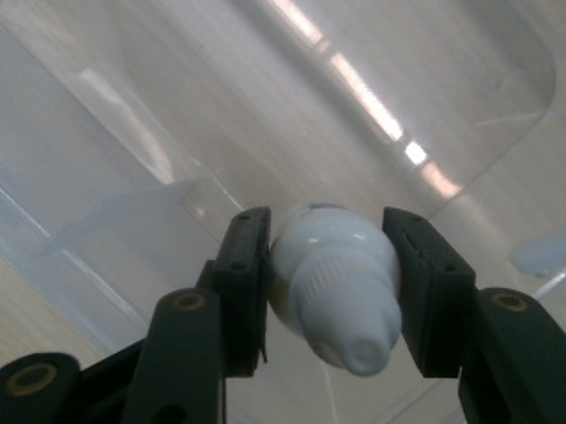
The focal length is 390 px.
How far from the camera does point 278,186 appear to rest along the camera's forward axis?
0.623ft

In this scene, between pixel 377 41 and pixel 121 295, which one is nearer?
pixel 377 41

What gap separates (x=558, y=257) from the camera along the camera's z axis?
0.191m

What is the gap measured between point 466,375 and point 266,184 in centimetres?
13.4

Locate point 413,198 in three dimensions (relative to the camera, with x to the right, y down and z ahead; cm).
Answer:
(6.4, -0.7, 18.9)

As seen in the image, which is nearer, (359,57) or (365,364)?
(365,364)

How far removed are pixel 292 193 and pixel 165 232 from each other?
67 millimetres

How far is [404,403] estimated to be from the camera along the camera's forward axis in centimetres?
20.8

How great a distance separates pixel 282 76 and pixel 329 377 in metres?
0.157

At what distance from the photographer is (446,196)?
188 millimetres

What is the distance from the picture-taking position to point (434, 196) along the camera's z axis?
0.617 feet

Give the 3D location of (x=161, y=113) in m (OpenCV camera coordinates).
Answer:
(-0.058, -0.047, 0.186)

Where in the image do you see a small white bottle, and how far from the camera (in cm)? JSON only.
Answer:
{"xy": [335, 294], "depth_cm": 7.0}

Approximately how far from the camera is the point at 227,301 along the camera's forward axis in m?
0.074

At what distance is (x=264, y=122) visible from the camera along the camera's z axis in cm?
18.5

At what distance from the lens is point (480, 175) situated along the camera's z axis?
0.609 ft

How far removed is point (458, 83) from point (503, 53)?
0.024 metres
